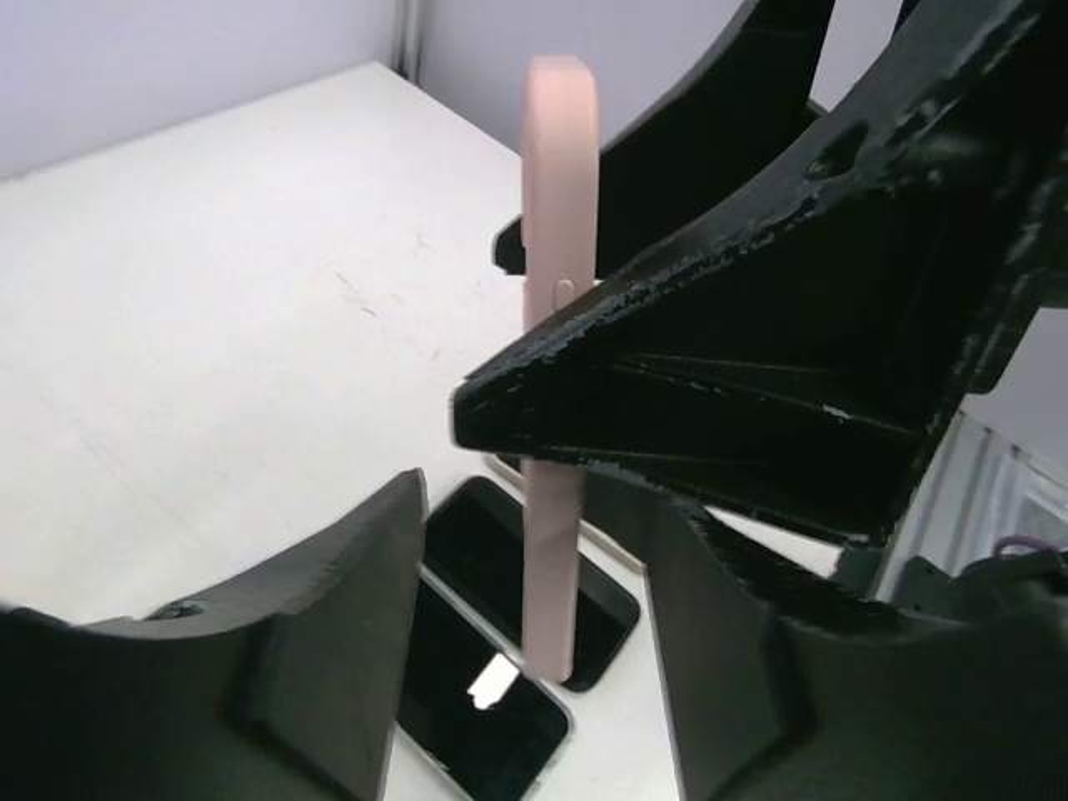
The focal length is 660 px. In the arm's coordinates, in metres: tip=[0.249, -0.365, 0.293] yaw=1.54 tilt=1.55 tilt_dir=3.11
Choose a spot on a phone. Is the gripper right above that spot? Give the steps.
Phone: pixel (479, 718)
Going straight down, the gripper lands at: (530, 486)
Gap right in the picture: about 0.035 m (as if seen from straight overhead; perspective puts the point's pixel left of the landing spot)
Gap up in the picture: about 0.013 m (as if seen from straight overhead; perspective puts the point's pixel below the landing spot)
Picture right, in the arm's axes = (cos(yaw), sin(yaw)) = (cos(1.54), sin(1.54)) = (0.031, 1.000)
Picture up, in the arm's axes = (-sin(yaw), cos(yaw)) = (-1.000, 0.031)
Move = gap right * picture right + gap up * picture up = 0.035 * (0.031, 1.000) + 0.013 * (-1.000, 0.031) = (-0.012, 0.035) m
Target = tip + move = (0.249, -0.365) + (-0.012, 0.035) = (0.237, -0.330) m
Length of the move = sqrt((-0.012)^2 + 0.035^2) = 0.037 m
Lined up (within 0.02 m)? 0.037 >= 0.02, so no
